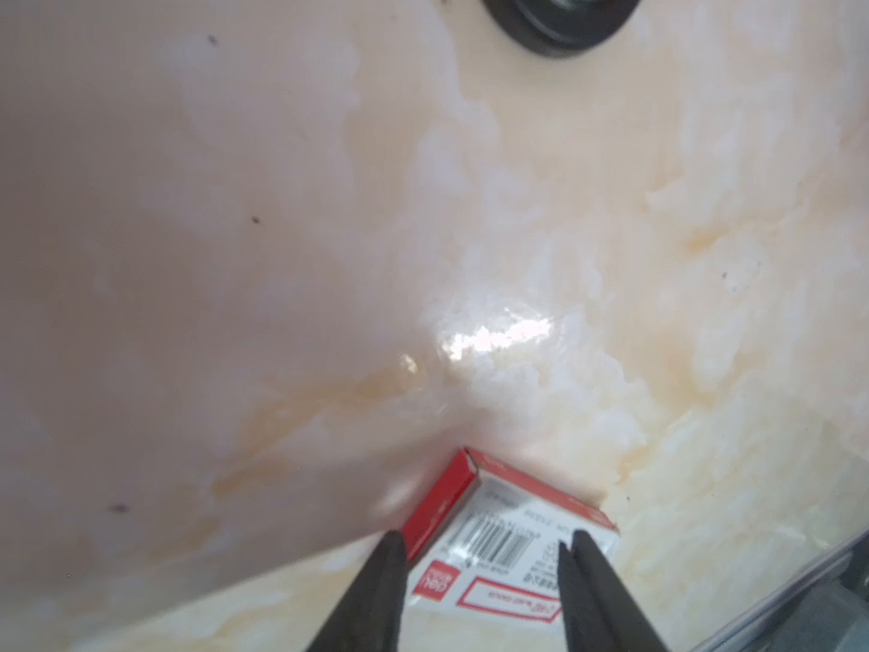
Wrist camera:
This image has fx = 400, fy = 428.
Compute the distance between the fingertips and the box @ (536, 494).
0.022 m.
